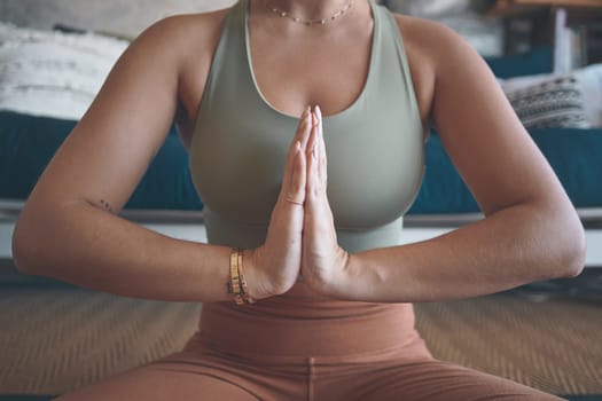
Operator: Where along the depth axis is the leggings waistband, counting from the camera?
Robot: 116cm
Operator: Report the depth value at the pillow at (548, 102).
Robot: 240cm
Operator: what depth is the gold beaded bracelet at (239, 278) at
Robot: 108cm
